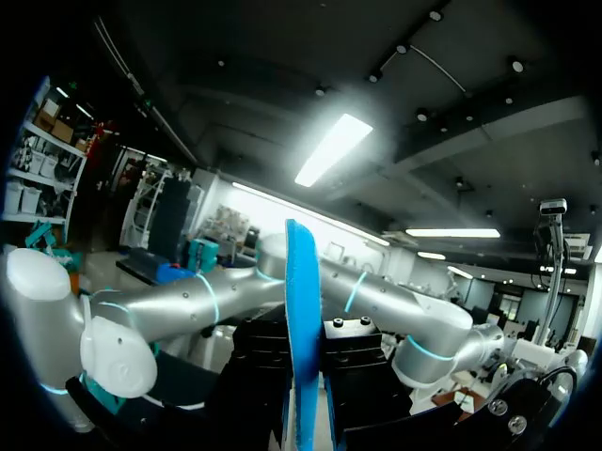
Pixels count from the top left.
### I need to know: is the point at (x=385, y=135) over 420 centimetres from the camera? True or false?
false

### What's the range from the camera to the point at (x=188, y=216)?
163.5 centimetres

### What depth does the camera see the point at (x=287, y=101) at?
234.9 centimetres

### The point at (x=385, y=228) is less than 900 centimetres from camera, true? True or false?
true

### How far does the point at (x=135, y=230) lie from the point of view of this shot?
323.8 centimetres

